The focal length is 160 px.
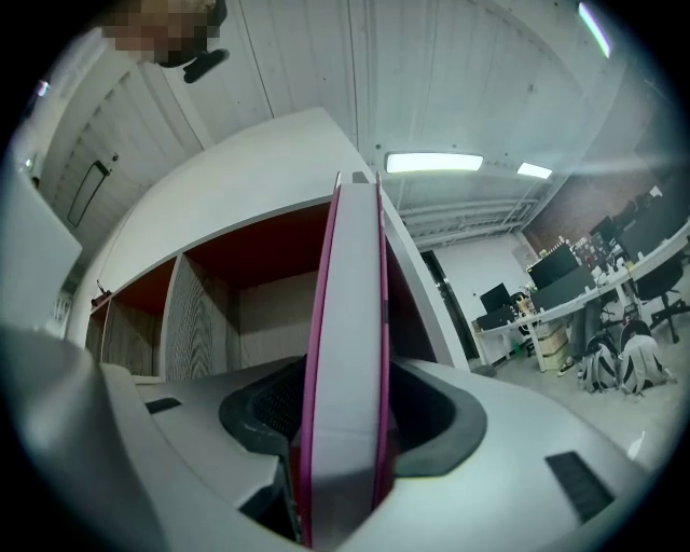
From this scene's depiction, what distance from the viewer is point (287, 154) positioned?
51.1cm

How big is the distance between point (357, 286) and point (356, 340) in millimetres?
29

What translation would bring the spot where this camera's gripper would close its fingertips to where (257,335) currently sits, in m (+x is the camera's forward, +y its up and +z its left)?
(0.128, -0.043, 0.140)

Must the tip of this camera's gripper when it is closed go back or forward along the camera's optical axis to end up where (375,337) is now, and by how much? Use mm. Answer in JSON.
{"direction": "back", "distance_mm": 30}

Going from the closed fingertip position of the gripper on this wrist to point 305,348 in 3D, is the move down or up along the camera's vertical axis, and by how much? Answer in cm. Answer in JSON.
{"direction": "down", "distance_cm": 5.2}

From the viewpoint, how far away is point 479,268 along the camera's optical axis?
2.988m

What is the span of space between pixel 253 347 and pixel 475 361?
352.5 cm

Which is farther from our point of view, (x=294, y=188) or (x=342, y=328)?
(x=294, y=188)

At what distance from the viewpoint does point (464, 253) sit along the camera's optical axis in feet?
10.485

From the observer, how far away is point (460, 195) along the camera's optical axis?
2213 mm

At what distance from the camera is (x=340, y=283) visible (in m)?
0.090

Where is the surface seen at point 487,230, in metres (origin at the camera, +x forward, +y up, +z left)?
(3.011, 1.084, -3.243)

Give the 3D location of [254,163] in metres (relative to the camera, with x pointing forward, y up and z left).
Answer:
(0.516, 0.451, 0.369)

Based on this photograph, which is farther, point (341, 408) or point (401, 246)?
point (401, 246)

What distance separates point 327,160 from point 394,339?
1.767 feet

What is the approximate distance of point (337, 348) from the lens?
0.243 ft

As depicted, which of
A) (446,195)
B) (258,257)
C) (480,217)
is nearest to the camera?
(258,257)

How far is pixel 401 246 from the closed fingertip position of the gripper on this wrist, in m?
0.097

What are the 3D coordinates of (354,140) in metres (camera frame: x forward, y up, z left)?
(1.360, 1.376, -0.062)

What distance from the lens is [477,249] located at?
10.477ft

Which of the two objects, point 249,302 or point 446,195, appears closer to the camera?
point 249,302

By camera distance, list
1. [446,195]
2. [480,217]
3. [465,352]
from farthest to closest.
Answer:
[480,217] → [465,352] → [446,195]

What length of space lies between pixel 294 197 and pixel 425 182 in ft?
7.343

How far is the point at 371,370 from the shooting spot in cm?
7.0

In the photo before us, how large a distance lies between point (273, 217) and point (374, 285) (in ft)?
0.460

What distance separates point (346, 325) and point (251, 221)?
163 mm

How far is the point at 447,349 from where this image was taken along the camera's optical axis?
0.303ft
